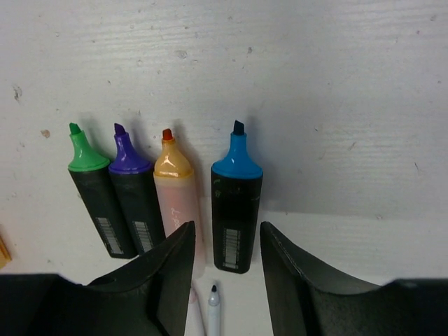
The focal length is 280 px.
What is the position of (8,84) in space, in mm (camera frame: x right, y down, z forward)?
(-133, -53, 164)

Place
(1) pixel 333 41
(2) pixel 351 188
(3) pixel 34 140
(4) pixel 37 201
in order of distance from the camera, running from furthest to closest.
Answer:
(4) pixel 37 201 → (3) pixel 34 140 → (2) pixel 351 188 → (1) pixel 333 41

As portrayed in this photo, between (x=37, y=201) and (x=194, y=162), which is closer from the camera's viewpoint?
(x=194, y=162)

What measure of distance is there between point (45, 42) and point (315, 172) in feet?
0.534

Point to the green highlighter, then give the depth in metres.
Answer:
[98, 203], 0.169 metres

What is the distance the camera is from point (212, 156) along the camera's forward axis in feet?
0.511

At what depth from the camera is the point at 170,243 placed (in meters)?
0.109

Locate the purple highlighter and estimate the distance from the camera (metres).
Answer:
(136,203), 0.164 metres

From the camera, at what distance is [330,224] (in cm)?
15.9

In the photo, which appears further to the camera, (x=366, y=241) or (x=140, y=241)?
(x=140, y=241)

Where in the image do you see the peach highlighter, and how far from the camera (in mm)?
(179, 200), 158 mm

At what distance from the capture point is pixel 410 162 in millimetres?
135

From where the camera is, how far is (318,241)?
0.166 metres

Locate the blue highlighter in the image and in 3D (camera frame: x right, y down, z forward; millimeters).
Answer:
(236, 210), at (4, 20, 149)

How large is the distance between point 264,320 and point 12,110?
0.225 meters

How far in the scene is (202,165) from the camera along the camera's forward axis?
159 millimetres

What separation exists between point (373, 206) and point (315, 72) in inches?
3.08

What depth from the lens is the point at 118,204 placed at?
172 mm

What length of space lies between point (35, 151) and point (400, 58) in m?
0.217

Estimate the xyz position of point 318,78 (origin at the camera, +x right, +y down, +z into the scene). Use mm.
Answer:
(41, -44, 127)

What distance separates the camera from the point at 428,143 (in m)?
0.130
